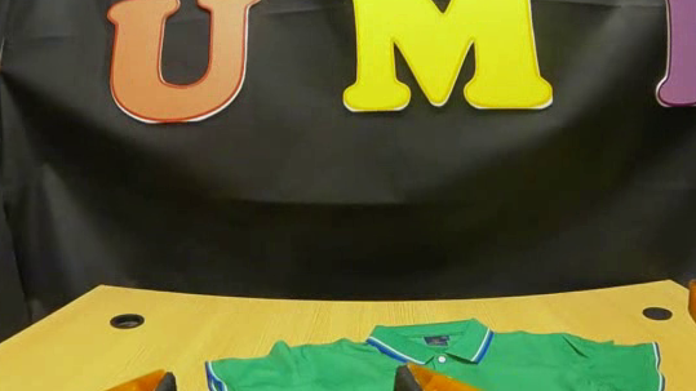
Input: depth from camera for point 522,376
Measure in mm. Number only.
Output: 411
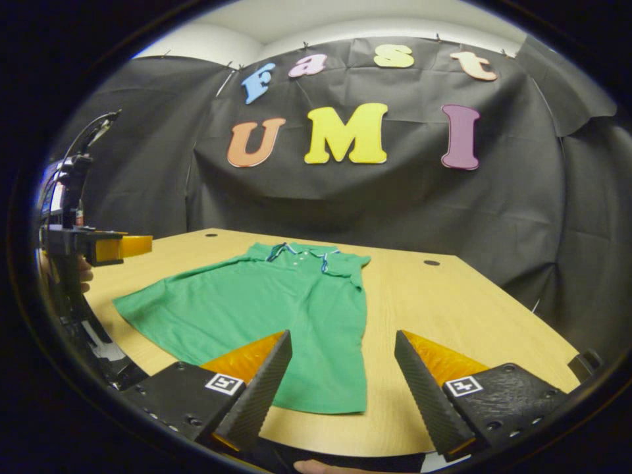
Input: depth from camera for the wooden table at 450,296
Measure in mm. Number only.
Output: 357
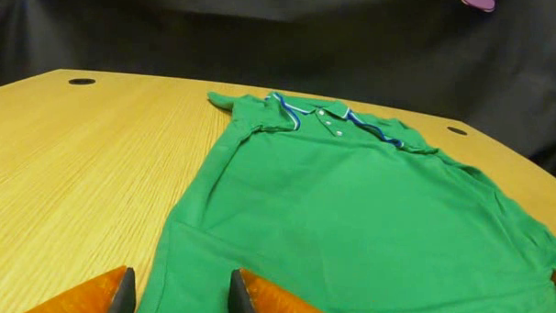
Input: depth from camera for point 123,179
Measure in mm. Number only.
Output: 229
